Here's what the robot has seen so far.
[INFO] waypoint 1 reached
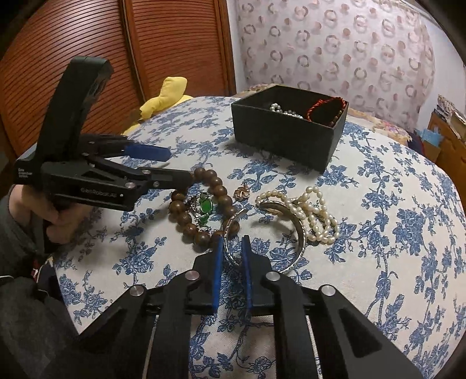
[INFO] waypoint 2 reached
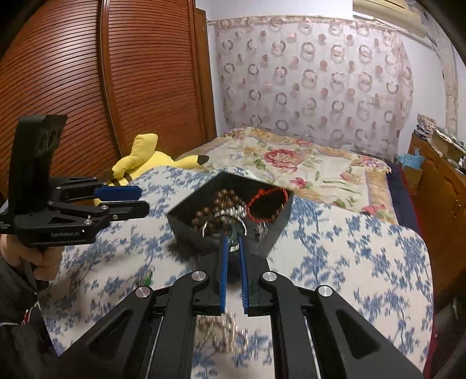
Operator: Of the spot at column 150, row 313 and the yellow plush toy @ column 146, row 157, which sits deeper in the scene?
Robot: The yellow plush toy @ column 146, row 157.
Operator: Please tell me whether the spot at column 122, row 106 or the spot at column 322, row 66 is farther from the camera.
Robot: The spot at column 322, row 66.
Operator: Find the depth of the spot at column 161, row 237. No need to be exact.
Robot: 0.27 m.
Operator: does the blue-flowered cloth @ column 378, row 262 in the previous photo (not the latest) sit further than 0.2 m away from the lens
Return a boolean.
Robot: False
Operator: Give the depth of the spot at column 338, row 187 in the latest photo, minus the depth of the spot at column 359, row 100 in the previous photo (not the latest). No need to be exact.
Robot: -0.56 m.
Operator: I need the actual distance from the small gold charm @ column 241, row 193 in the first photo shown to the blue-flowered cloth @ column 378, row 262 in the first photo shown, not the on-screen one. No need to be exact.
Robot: 0.15 m.
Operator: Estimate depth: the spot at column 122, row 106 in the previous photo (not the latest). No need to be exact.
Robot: 0.69 m.
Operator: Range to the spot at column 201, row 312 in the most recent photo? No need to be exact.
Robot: 0.07 m.
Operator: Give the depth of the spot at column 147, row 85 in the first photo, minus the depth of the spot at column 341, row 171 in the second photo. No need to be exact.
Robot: -0.21 m.
